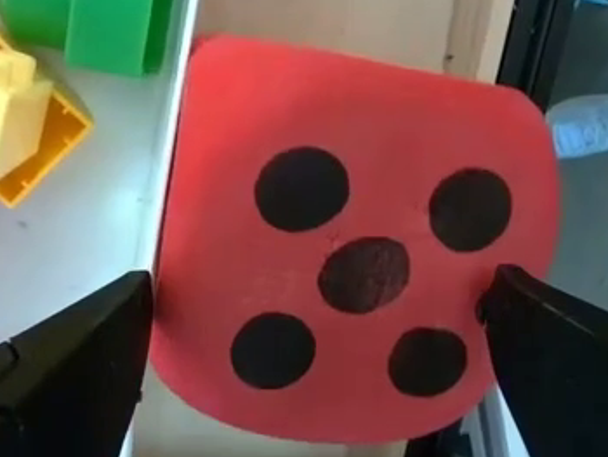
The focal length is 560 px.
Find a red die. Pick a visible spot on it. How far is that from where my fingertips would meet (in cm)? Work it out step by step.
Where the fingertips would meet: pixel (317, 291), depth ≈ 11.0 cm
Red die: pixel (356, 284), depth ≈ 10.7 cm
Ahead = object depth − fingertip depth = 10.7 − 11.0 = -0.3 cm
Right of the fingertips ≈ 0.7 cm
Down from the fingertips ≈ -0.2 cm
Total distance = √(ahead² + right² + down²) = √((-0.3)² + 0.7² + (-0.2)²) = 0.8 cm
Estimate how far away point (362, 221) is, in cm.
10.3
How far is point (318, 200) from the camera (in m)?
0.102
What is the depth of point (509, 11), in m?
0.178
